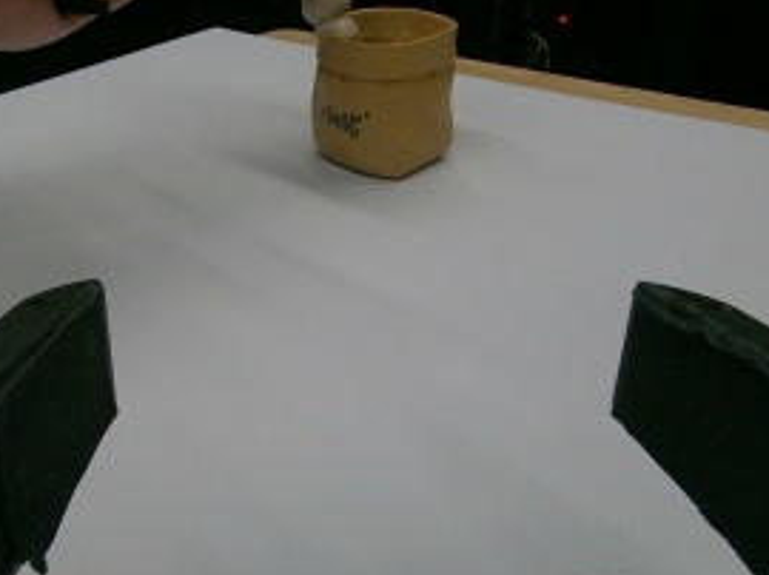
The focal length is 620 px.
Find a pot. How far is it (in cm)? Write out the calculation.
Location: (385, 86)
Opposite edges: (314, 89), (450, 96)
Span in pixels = √((450 − 314)² + (96 − 89)²) = 136 px
Actual span ≈ 7.7 cm
Distance = focal length × actual span / span in pixels = 620 × 7.7 / 136 = 35.1 cm
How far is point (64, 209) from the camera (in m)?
0.35
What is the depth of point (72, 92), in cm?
52.6
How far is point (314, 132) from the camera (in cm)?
38.2
